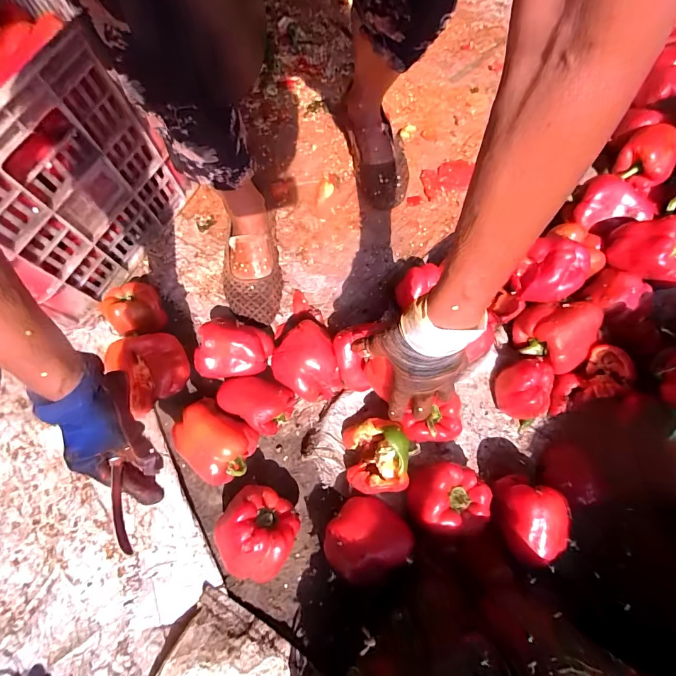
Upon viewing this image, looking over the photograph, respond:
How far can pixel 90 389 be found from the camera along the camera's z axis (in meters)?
0.316

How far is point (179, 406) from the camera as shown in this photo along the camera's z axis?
0.561 meters

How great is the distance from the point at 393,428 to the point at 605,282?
0.387 meters

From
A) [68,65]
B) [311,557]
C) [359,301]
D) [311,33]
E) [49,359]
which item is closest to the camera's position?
[49,359]

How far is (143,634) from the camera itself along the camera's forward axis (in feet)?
1.530

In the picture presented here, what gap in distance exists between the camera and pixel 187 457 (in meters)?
0.468

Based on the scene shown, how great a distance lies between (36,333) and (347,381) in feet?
1.204

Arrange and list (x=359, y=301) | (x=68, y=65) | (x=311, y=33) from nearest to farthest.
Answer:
(x=68, y=65) < (x=359, y=301) < (x=311, y=33)

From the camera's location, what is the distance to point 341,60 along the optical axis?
78.6 cm

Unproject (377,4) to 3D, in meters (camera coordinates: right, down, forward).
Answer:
(0.039, -0.329, 0.365)

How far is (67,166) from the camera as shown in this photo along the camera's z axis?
0.454m

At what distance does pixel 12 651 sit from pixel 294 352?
0.520m

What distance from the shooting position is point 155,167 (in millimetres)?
570

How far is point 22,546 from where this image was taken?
0.502 metres

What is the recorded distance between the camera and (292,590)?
0.490 m

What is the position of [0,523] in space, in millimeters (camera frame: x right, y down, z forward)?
(-468, 258, 513)

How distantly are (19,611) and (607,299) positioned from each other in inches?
35.58

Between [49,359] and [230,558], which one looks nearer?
[49,359]

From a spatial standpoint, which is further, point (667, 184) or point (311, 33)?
point (311, 33)

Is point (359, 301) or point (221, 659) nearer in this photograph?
point (221, 659)

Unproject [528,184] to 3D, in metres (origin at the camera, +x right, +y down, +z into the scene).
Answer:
(0.115, -0.093, 0.223)

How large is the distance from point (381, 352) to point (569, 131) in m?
0.246

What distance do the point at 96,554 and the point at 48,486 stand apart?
0.121 meters
